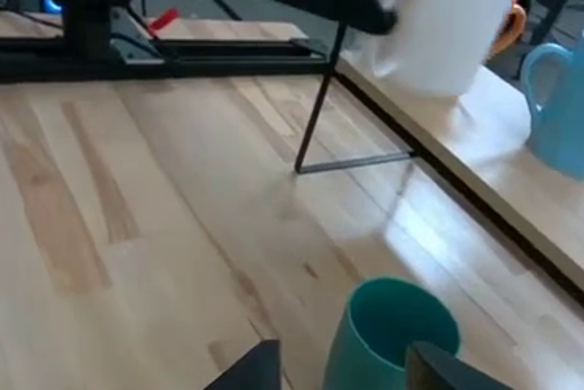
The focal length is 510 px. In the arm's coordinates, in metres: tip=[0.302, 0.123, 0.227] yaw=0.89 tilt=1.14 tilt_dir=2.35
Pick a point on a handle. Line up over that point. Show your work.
Handle: pixel (550, 49)
Going straight down, the gripper lands: below the picture
Error right in the picture ≈ 0.199 m
Error up in the picture ≈ 0.355 m
Picture right, in the arm's axes = (cos(yaw), sin(yaw)) = (cos(0.89), sin(0.89)) = (0.629, 0.777)
Picture up, in the arm's axes = (-sin(yaw), cos(yaw)) = (-0.777, 0.629)
Move = error right × picture right + error up × picture up = 0.199 × (0.629, 0.777) + 0.355 × (-0.777, 0.629) = (-0.151, 0.378) m
Goal = tip + move = (0.302, 0.123) + (-0.151, 0.378) = (0.151, 0.501) m
Distance to move = √((-0.151)² + 0.378²) = 0.407 m
Lined up already (within 0.02 m)? 0.407 ≥ 0.02, so no
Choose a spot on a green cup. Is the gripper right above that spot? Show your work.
Green cup: pixel (396, 315)
Going straight down, the gripper lands: below the picture
Error right in the picture ≈ 0.094 m
Error up in the picture ≈ 0.171 m
Picture right, in the arm's axes = (cos(yaw), sin(yaw)) = (cos(0.89), sin(0.89)) = (0.629, 0.777)
Picture up, in the arm's axes = (-sin(yaw), cos(yaw)) = (-0.777, 0.629)
Move = error right × picture right + error up × picture up = 0.094 × (0.629, 0.777) + 0.171 × (-0.777, 0.629) = (-0.074, 0.181) m
Goal = tip + move = (0.302, 0.123) + (-0.074, 0.181) = (0.228, 0.304) m
Distance to move = √((-0.074)² + 0.181²) = 0.196 m
Lined up (within 0.02 m)? 0.196 ≥ 0.02, so no
